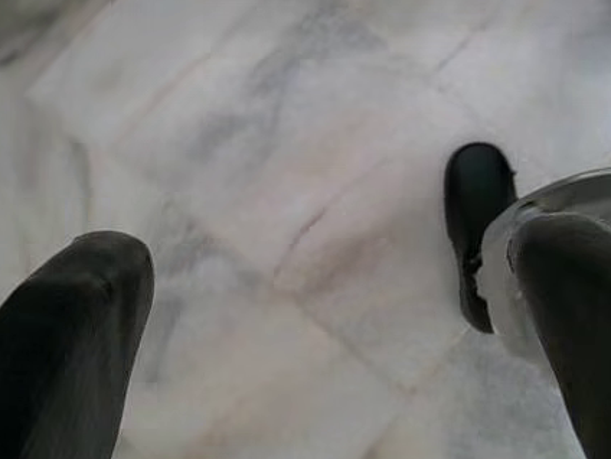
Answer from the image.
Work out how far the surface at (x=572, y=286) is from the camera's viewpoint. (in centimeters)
Approximately 8.5 cm
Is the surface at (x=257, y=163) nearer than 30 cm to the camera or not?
No
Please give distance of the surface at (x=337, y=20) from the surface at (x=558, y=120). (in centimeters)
Approximately 24.3 cm
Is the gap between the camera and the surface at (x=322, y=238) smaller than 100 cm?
Yes
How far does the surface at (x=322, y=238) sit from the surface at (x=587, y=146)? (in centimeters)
Approximately 28.0 cm
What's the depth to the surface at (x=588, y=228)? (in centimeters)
Approximately 9.4 cm
